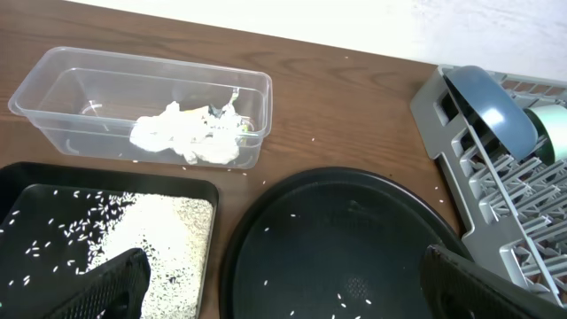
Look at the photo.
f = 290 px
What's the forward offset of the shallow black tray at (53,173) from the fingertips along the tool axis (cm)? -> 25.9
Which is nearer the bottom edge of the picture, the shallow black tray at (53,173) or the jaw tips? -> the jaw tips
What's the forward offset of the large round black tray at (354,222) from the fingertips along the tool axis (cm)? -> 27.7
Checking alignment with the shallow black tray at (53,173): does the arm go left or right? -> left
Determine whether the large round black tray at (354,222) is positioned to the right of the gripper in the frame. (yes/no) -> yes
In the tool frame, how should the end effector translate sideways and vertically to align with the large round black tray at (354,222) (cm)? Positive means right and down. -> [10.3, 20.4]
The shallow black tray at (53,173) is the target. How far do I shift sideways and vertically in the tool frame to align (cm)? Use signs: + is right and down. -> [-30.8, 10.9]
